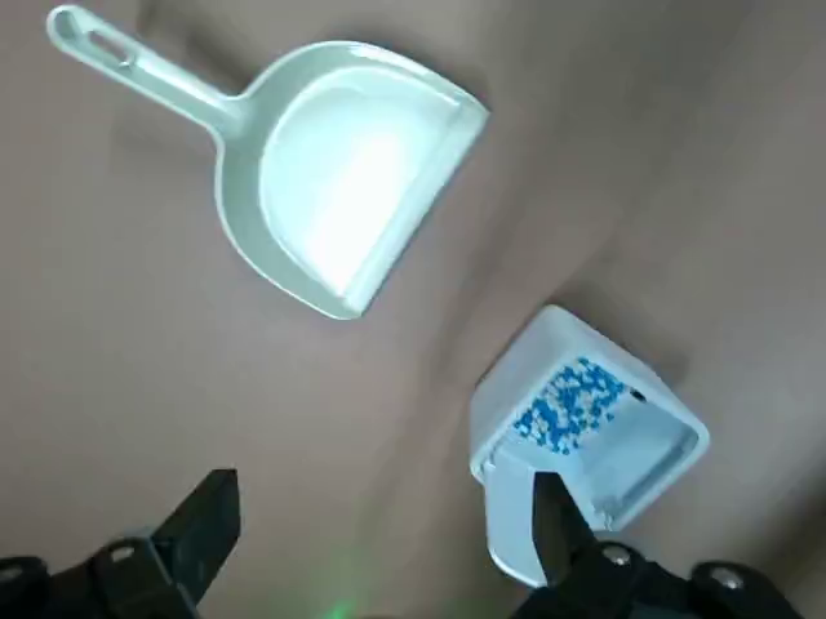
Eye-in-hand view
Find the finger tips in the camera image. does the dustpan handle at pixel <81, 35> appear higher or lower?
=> higher
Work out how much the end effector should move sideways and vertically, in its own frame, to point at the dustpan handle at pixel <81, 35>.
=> 9.3 inches to the left; 8.9 inches up
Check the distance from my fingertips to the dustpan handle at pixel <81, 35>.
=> 15.7 inches
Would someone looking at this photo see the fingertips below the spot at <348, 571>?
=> no
